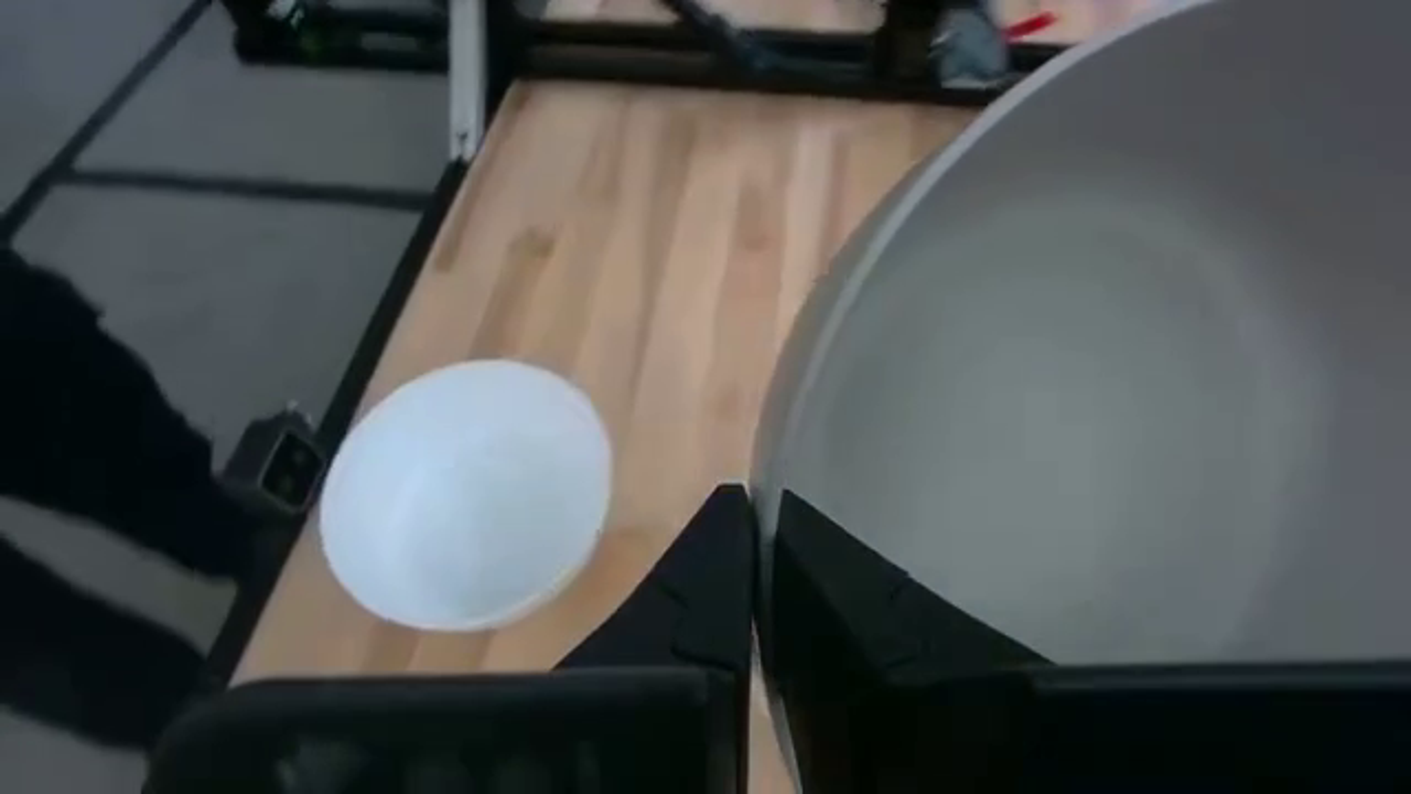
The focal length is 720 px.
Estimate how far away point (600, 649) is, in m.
0.06
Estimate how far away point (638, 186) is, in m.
0.59
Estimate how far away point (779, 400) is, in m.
0.10
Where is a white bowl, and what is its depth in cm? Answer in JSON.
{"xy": [468, 488], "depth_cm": 44.6}
